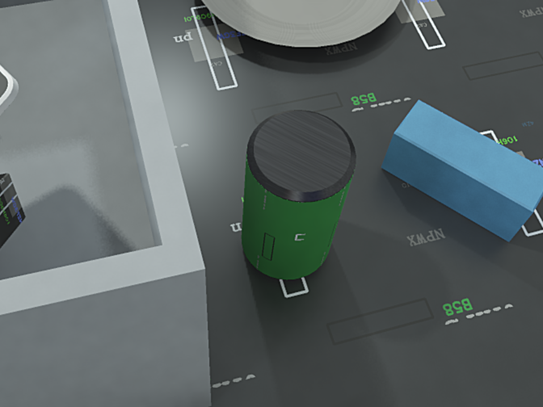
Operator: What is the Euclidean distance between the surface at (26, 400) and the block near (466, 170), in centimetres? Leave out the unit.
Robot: 32.9
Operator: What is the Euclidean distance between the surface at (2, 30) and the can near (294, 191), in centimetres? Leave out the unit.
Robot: 35.0
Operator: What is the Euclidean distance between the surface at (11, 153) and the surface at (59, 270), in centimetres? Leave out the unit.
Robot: 31.0
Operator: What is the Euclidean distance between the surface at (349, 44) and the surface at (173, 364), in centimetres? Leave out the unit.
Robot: 36.8
